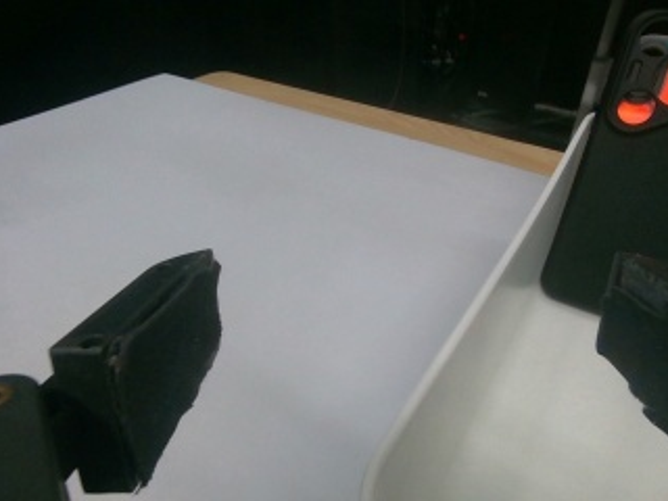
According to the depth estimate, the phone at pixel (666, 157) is 22.5 cm from the camera.
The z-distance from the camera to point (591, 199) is 24.4 cm.
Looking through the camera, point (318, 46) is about 151.2 cm away.
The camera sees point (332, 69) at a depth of 154.9 cm.
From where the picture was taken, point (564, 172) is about 21.2 cm away.
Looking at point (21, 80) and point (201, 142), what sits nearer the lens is point (201, 142).
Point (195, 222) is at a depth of 35.6 cm.
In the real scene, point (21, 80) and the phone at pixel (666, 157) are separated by 118.3 cm, point to point.
